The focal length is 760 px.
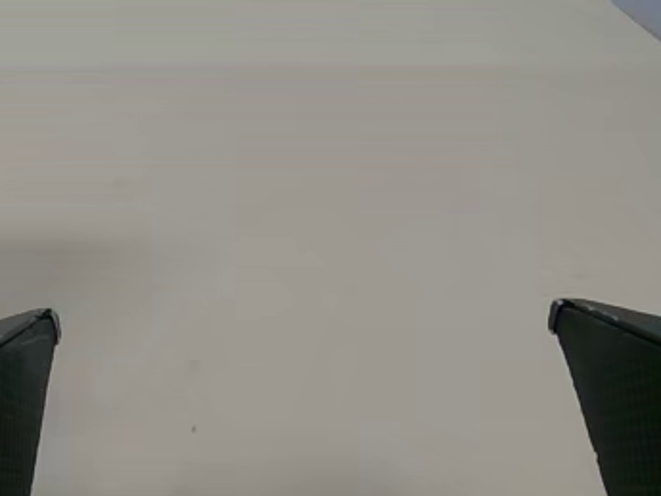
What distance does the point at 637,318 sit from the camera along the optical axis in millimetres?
94

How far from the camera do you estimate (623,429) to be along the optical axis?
0.300 ft

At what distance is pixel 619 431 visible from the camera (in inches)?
3.65

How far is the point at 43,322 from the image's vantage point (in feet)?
0.311

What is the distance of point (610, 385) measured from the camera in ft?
0.311

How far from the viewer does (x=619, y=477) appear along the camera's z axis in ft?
0.305

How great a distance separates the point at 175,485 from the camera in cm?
18.1
